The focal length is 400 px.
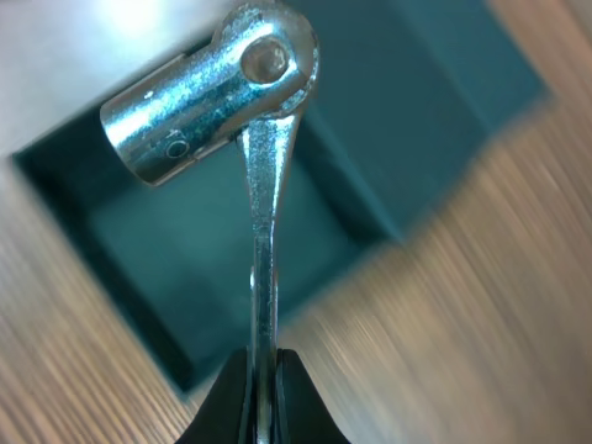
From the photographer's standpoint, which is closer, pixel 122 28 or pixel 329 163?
pixel 329 163

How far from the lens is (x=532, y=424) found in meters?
0.387

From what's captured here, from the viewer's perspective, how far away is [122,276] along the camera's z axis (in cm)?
31.7

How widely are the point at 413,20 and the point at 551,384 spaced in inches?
14.40

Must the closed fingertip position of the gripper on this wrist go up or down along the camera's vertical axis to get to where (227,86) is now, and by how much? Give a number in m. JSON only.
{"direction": "up", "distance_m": 0.056}

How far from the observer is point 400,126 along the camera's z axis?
32.4cm

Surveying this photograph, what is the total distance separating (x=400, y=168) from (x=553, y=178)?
0.193m

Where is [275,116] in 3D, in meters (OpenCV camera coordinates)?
(-0.004, -0.018, 0.067)

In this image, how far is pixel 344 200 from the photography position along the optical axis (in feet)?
1.006

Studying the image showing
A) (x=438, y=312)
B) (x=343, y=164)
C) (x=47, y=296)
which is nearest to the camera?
(x=343, y=164)

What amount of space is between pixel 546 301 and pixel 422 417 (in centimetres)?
16.2

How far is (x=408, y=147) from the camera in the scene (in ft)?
1.054

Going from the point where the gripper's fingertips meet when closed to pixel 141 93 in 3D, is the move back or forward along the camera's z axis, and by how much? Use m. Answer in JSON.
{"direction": "back", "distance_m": 0.031}

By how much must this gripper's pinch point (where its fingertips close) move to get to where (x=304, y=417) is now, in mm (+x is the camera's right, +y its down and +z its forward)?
(9, -4, -33)

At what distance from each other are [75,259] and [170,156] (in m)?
0.302

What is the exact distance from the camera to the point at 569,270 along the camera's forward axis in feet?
1.315

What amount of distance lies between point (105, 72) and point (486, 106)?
13.76 inches

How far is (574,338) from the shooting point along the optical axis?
1.308ft

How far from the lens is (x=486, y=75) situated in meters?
0.394

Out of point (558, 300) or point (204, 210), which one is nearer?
point (204, 210)

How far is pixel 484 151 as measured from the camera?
1.276 ft

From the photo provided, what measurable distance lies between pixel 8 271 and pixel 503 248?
0.436 metres

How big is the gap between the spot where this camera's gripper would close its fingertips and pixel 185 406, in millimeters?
278

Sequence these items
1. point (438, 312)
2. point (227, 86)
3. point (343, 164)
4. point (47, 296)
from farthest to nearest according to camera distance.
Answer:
point (438, 312) → point (47, 296) → point (343, 164) → point (227, 86)

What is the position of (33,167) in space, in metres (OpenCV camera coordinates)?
(-0.188, -0.040, 0.272)

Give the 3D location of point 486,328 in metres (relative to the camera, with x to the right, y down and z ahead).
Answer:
(0.175, 0.099, 0.383)

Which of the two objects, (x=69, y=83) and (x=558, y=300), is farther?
(x=558, y=300)
